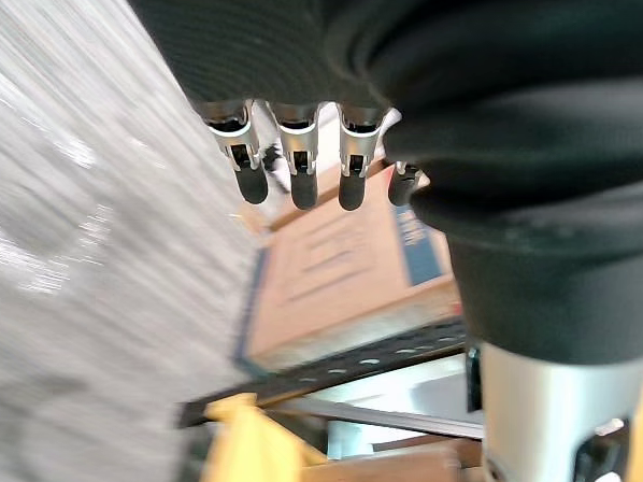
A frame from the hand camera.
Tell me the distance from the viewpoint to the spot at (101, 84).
89.4 cm

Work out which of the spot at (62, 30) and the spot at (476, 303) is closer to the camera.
the spot at (476, 303)

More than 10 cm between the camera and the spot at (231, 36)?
no

